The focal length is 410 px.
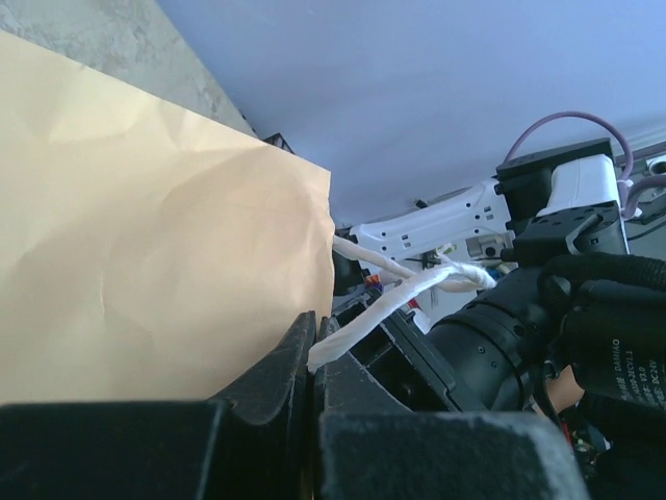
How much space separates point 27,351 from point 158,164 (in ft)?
0.247

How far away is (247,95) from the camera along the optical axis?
70.4cm

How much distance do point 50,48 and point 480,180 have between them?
0.739m

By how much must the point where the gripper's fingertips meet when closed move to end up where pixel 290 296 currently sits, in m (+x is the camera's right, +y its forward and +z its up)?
(-0.010, 0.000, 0.009)

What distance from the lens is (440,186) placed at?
0.867 meters

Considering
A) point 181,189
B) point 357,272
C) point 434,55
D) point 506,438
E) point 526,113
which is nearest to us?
point 506,438

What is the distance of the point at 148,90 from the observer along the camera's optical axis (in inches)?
19.04

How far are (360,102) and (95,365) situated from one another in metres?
0.669

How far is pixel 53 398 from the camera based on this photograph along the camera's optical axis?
124 mm

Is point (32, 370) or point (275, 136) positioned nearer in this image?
point (32, 370)

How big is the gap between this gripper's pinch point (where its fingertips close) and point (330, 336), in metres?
0.038

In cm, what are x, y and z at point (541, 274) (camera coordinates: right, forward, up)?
(11.0, 22.0, -1.2)

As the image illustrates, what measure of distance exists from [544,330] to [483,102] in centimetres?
61.0

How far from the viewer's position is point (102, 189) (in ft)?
0.470

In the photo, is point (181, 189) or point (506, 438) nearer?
point (506, 438)

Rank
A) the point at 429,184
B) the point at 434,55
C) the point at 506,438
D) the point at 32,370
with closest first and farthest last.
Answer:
the point at 506,438, the point at 32,370, the point at 434,55, the point at 429,184

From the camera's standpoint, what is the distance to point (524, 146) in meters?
0.767

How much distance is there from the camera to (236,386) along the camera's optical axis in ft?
0.261

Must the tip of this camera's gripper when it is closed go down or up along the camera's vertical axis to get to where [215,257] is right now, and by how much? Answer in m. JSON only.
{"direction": "up", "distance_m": 0.023}

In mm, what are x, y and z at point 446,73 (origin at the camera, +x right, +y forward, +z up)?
(178, 669, 298)

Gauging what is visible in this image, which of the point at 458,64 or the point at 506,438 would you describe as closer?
the point at 506,438

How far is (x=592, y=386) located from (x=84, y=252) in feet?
0.726

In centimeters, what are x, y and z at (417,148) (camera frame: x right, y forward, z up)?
(15.2, 78.9, 20.4)

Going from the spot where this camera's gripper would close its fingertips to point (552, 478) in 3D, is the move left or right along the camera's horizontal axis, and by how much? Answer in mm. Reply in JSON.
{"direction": "right", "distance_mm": 24}

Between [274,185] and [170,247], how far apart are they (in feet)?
0.149

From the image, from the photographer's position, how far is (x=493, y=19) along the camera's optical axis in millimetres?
602

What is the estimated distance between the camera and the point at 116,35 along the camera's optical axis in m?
0.458
